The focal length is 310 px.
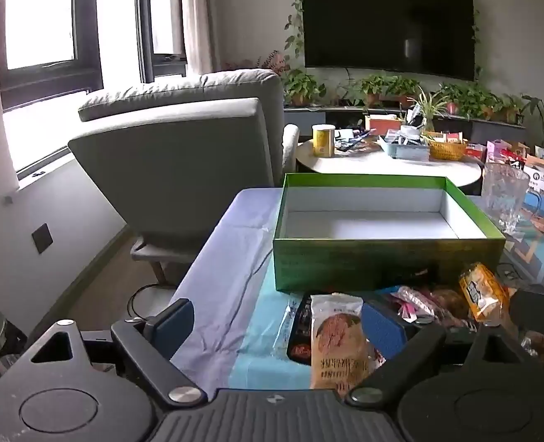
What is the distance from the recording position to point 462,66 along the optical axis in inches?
85.51

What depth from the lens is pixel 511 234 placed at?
1.318 ft

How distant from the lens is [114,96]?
0.715 m

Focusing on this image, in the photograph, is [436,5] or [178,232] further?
[436,5]

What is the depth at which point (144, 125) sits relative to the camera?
66.4 cm

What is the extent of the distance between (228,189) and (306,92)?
1843 mm

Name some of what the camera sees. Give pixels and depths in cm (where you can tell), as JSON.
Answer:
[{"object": "tan biscuit packet", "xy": [336, 340], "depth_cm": 23.1}, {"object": "glass mug", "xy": [504, 198]}, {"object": "empty green box", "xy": [383, 261], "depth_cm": 30.8}, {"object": "upright orange packet", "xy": [481, 292], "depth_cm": 24.0}, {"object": "grey armchair", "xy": [192, 148], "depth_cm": 71.9}, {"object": "cluttered round white table", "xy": [392, 165], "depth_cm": 101.9}]

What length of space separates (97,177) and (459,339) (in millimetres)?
946

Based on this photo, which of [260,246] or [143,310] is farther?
[143,310]

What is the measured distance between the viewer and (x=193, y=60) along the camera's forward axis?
2.143 metres

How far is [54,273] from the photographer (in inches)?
37.97

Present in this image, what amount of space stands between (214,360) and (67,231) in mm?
1105

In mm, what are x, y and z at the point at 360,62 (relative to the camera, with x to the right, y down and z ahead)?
(754, -1367, 2346)

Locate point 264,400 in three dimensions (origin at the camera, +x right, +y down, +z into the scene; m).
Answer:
(-0.002, 0.037, 0.057)

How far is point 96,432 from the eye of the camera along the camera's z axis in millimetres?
41

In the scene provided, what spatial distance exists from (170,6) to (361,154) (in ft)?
6.592

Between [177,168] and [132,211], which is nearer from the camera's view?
[177,168]

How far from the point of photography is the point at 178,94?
0.706 meters
